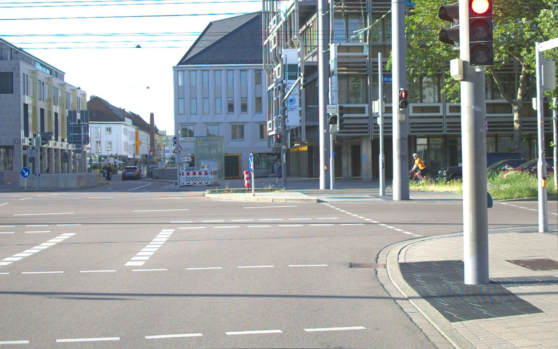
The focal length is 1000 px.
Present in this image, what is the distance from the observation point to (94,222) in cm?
2239

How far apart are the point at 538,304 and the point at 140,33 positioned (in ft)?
85.0

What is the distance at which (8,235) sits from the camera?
1911 cm

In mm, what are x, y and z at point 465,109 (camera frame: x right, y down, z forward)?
(12734, -4142, 67417)

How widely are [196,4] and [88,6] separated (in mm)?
3664

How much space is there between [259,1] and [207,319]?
26070mm

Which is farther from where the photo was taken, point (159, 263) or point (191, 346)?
point (159, 263)

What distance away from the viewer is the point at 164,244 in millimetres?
17154

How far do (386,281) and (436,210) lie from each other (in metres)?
13.6

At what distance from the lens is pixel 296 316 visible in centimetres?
941

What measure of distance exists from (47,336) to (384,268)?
19.8ft

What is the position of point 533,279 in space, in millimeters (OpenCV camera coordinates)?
(3043, 1278, 11803)

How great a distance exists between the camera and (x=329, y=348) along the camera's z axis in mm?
7890

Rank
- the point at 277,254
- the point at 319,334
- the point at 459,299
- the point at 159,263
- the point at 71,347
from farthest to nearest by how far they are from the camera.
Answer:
the point at 277,254 > the point at 159,263 > the point at 459,299 > the point at 319,334 > the point at 71,347

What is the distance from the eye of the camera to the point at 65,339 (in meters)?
8.29

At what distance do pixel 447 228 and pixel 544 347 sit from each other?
12.5 meters

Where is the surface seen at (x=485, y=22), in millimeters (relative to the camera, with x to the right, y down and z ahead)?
(12339, -8689, 58877)

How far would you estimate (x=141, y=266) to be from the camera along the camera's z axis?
535 inches

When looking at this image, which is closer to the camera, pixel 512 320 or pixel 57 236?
pixel 512 320

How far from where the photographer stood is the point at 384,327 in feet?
28.8

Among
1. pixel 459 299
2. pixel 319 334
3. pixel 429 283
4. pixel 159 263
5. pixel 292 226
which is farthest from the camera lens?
pixel 292 226

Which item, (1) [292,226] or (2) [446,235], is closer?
(2) [446,235]

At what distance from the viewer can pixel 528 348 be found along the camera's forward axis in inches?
307
